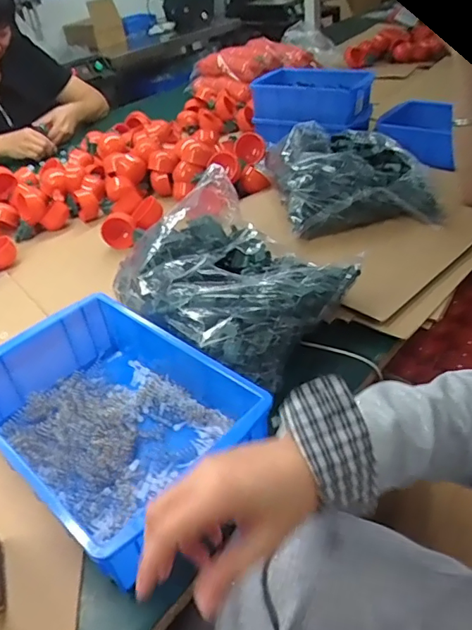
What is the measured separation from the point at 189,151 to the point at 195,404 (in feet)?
2.059

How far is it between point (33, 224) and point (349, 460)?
2.826ft

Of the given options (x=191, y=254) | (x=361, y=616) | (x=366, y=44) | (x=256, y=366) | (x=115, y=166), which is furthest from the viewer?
(x=366, y=44)

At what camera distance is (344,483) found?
0.325 meters

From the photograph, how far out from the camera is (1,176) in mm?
1051

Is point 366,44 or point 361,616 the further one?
point 366,44

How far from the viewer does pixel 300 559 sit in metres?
0.403

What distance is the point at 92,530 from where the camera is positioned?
18.30 inches

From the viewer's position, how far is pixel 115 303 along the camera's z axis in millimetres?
614

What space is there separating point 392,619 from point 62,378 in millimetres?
434

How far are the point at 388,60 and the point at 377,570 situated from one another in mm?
2045

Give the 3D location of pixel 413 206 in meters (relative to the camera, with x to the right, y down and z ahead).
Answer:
(0.295, -0.180, 0.833)

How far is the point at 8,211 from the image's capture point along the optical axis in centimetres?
102.5

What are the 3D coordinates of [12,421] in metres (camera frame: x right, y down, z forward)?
(-0.252, 0.119, 0.563)

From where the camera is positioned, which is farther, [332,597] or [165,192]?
[165,192]

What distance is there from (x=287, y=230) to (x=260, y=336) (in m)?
0.308

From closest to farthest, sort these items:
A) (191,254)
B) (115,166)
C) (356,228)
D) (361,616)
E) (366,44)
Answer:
(361,616) < (191,254) < (356,228) < (115,166) < (366,44)

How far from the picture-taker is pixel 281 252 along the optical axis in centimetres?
73.1

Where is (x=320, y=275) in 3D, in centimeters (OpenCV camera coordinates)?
(10.5, -5.0, 62.3)

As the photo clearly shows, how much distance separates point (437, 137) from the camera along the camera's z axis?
3.507 feet

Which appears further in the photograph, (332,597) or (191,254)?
(191,254)

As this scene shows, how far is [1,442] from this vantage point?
459 mm

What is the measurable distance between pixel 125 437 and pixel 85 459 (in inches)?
1.77
